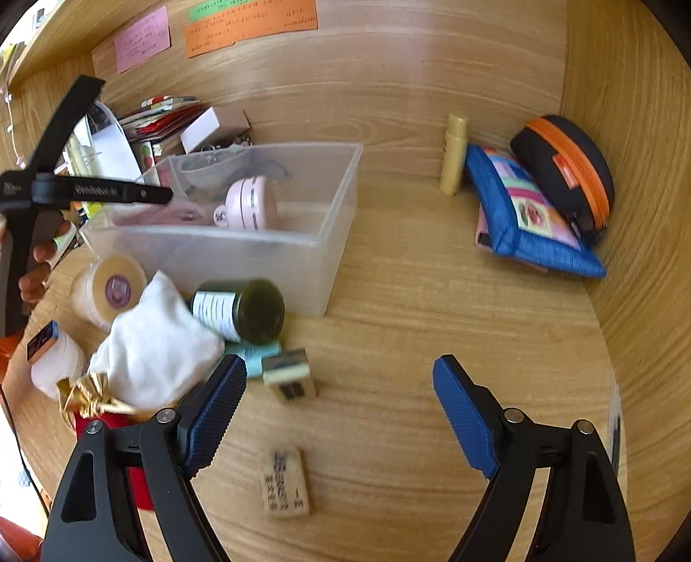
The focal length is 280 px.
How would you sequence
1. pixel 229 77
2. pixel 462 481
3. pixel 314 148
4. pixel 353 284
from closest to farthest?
pixel 462 481 < pixel 353 284 < pixel 314 148 < pixel 229 77

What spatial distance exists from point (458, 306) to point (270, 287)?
13.7 cm

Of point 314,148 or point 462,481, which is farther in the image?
point 314,148

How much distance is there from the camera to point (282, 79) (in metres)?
0.293

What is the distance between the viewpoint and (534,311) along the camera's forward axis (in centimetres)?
19.1

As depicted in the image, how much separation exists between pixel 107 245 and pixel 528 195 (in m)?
0.385

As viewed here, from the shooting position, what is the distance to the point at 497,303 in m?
0.200

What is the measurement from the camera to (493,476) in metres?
0.051

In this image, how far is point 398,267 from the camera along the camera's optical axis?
23.2 cm

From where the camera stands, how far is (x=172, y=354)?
135mm

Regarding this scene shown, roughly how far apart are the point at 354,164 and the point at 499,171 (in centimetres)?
14.5

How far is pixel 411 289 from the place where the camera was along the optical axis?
8.40 inches

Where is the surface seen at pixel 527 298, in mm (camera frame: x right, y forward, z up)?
(156, 201, -14)

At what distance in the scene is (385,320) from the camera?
0.194 metres

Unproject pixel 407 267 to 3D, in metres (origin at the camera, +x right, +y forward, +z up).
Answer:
(0.052, 0.231, 0.011)

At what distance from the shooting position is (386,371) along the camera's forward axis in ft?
0.545

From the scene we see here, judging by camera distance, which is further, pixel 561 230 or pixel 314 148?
pixel 314 148

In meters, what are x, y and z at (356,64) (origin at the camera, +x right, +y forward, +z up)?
(0.015, 0.267, 0.267)

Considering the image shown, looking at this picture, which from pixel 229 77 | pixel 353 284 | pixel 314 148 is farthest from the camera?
pixel 229 77

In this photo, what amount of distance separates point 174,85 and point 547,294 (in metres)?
0.569

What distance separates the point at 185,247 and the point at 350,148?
0.177 m

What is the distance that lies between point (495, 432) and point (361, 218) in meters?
0.250

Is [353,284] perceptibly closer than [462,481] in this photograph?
No
